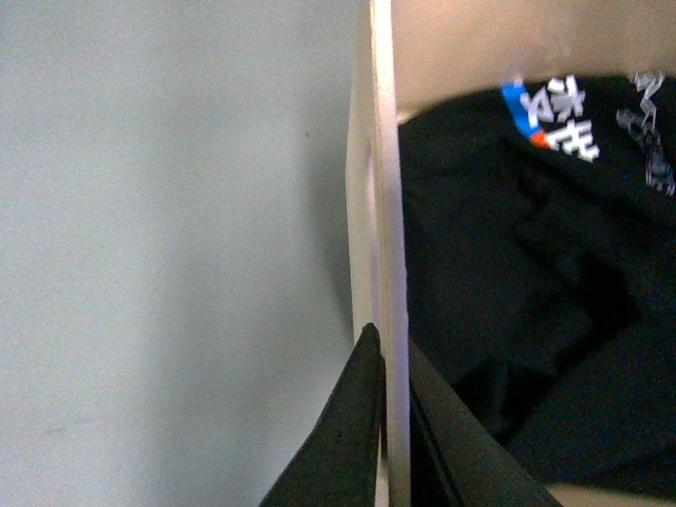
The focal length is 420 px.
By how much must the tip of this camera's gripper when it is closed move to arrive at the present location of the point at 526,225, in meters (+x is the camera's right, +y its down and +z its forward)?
(0.115, -0.041, 0.178)

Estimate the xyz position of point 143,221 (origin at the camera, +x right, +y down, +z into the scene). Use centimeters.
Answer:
(-17.8, -3.5, 38.5)

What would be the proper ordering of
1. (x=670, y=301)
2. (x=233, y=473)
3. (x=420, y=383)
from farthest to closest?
(x=233, y=473)
(x=670, y=301)
(x=420, y=383)

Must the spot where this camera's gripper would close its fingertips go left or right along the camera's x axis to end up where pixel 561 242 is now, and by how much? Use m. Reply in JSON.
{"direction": "right", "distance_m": 0.136}

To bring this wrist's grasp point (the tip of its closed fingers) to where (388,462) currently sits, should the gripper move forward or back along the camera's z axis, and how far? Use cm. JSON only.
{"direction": "back", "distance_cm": 2.9}

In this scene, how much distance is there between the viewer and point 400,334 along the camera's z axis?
7.4 centimetres

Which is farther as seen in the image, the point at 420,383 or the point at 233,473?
the point at 233,473

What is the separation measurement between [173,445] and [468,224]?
282mm

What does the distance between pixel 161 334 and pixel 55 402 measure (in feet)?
0.322

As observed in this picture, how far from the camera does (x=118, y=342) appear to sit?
1.164 feet

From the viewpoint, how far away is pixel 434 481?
0.210ft

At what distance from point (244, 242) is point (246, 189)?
5.2 cm

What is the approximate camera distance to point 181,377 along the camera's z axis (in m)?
0.347

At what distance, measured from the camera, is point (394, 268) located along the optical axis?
0.073 meters

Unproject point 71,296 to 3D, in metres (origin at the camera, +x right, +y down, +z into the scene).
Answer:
(-0.233, 0.032, 0.366)

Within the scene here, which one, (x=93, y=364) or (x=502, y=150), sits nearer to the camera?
(x=502, y=150)

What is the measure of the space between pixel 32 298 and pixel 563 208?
1.413ft

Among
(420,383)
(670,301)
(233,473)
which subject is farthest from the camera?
(233,473)

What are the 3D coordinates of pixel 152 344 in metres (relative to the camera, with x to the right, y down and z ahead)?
(-0.156, 0.072, 0.354)

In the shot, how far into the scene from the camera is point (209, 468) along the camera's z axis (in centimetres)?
32.8

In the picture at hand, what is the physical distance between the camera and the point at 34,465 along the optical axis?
327 mm

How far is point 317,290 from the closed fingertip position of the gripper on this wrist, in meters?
0.266

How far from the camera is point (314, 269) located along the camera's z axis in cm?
37.1

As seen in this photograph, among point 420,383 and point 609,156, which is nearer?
point 420,383

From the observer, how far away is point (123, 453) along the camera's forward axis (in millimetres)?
331

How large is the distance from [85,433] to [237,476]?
128mm

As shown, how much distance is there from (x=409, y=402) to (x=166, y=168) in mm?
387
